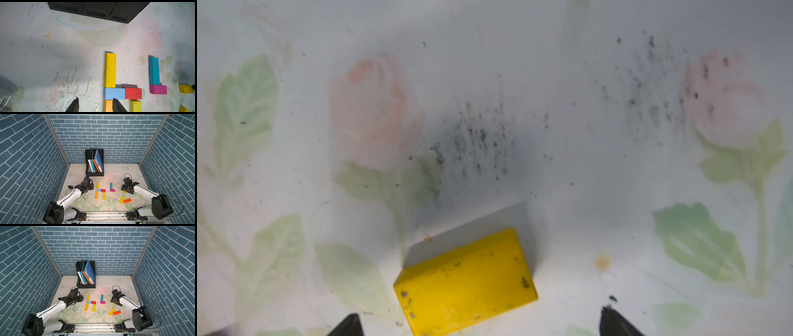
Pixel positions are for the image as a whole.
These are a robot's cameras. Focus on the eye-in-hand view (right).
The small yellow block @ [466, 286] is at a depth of 5 inches.
